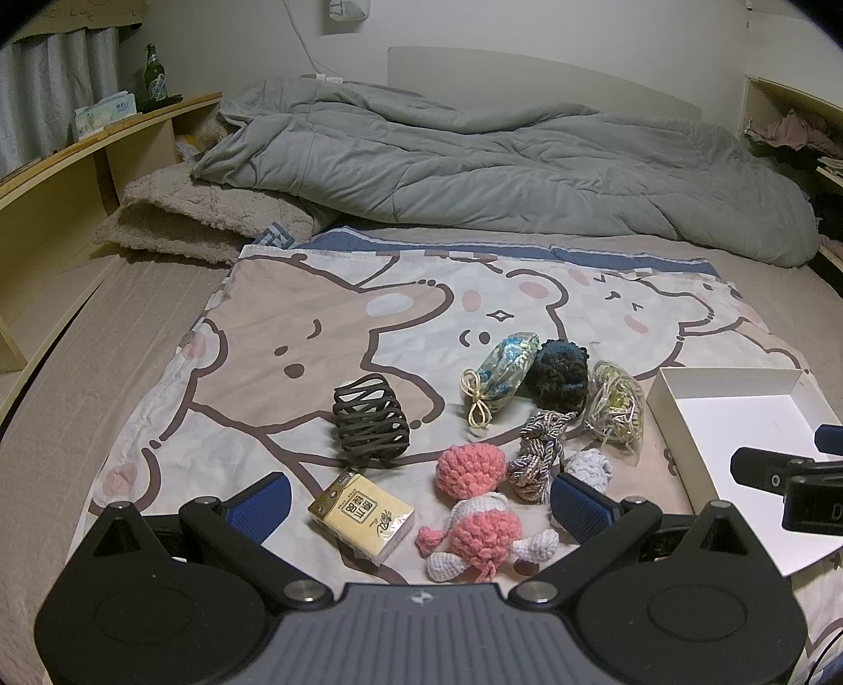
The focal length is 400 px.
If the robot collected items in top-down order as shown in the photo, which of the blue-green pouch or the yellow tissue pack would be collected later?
The yellow tissue pack
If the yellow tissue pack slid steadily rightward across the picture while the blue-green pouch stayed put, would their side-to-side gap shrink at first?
Yes
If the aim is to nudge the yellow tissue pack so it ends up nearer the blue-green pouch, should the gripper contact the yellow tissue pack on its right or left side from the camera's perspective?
Left
